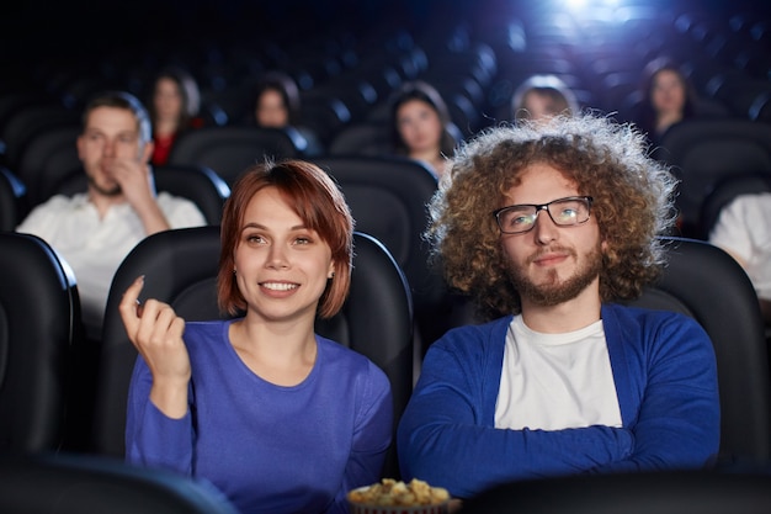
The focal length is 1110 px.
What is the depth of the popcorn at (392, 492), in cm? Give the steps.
Edge pixels: (348, 494), (450, 497)
Real size: about 11.9 cm
Apparent size = sqrt((450 - 348)^2 + (497 - 494)^2) = 102 px
Depth = focal length * real size / apparent size = 1110 * 11.9 / 102 = 129.5 cm
